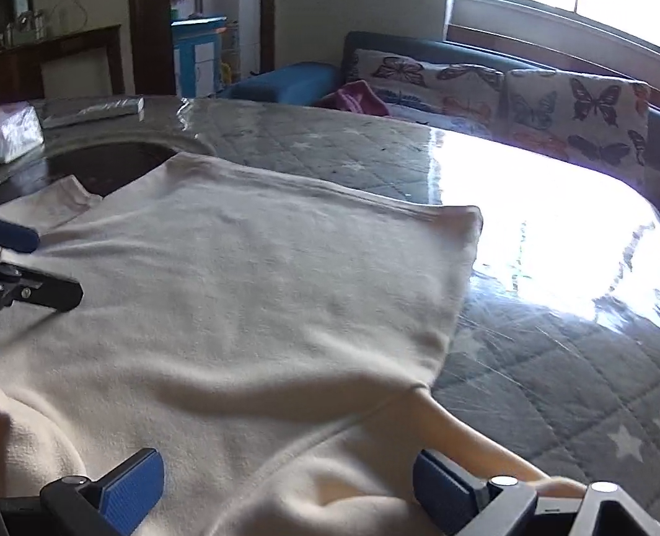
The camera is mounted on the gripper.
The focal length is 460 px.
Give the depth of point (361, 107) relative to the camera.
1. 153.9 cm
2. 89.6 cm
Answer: 1. 153.9 cm
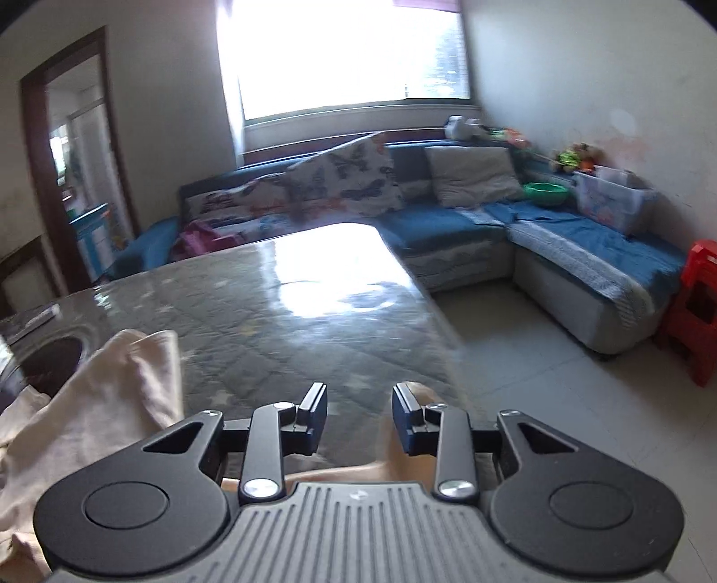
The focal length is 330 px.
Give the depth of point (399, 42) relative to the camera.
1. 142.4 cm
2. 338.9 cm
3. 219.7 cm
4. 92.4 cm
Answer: 3. 219.7 cm
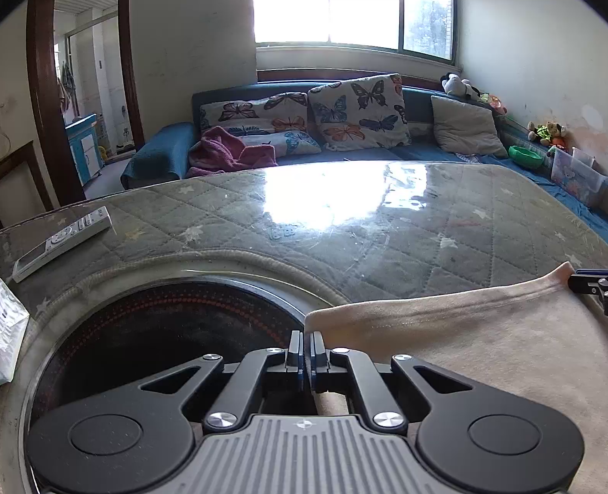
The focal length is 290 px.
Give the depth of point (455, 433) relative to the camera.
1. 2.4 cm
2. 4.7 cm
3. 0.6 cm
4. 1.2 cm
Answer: 2. 4.7 cm
